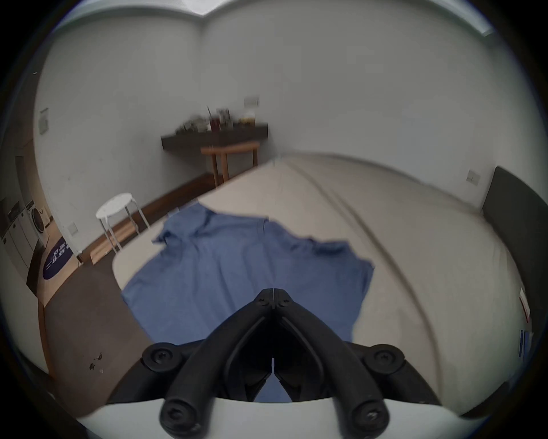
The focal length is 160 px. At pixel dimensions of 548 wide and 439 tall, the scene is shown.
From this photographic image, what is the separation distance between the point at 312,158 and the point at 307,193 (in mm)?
635

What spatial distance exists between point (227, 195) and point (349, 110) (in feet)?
3.78

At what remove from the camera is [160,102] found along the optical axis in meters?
1.09

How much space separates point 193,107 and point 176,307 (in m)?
2.05

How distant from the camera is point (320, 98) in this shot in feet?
3.45

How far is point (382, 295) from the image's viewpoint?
0.895 feet

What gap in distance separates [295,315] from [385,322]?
11.39 inches

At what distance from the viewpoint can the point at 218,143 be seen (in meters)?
1.01

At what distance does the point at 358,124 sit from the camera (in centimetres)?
103.1

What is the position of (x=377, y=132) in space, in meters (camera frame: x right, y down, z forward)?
(0.810, -0.693, 0.987)

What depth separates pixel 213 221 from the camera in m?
0.47

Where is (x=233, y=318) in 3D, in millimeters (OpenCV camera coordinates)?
(-21, 50, 72)

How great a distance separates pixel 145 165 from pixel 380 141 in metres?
2.17

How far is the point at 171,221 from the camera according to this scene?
428mm

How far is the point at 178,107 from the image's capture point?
1297 mm

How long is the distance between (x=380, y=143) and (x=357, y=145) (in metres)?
0.20

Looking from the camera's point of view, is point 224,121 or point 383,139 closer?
point 383,139

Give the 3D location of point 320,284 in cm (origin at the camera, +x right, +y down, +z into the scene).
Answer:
(9.2, 12.7, 29.8)

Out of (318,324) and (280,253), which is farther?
(280,253)

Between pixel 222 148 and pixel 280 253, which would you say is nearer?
pixel 280 253

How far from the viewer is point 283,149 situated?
1450 mm

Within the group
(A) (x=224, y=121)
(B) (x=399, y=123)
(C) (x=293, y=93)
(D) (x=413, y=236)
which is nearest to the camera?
(D) (x=413, y=236)

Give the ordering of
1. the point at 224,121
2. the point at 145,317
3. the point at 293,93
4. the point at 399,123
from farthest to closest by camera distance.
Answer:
1. the point at 224,121
2. the point at 293,93
3. the point at 399,123
4. the point at 145,317
